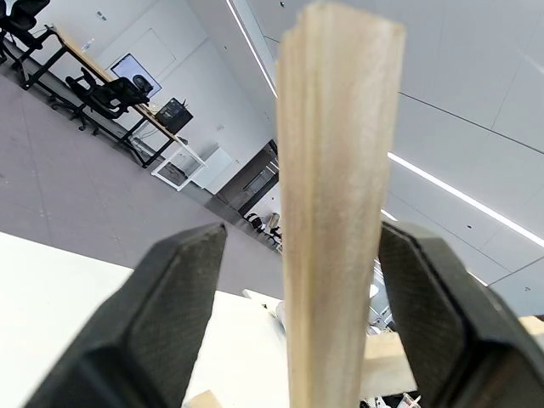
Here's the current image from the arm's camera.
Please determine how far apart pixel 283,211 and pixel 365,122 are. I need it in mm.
38

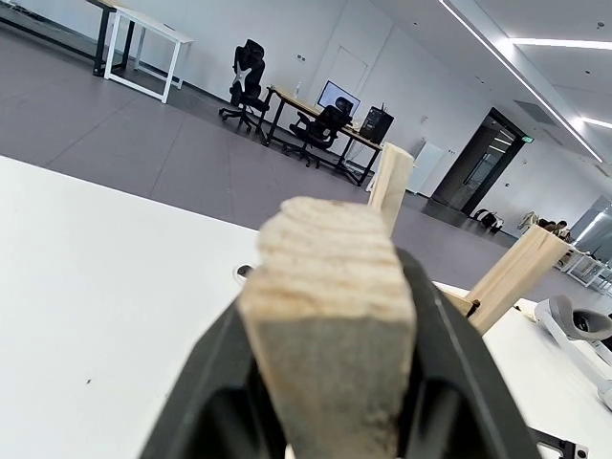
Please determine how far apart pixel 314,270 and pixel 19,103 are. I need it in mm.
2611

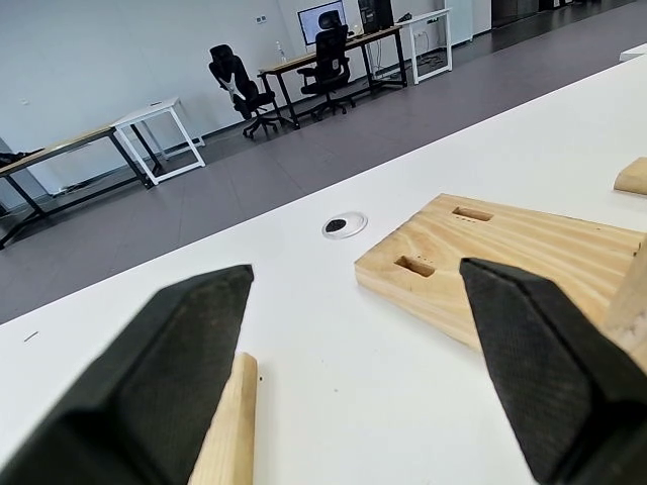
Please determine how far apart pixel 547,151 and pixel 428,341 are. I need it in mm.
336

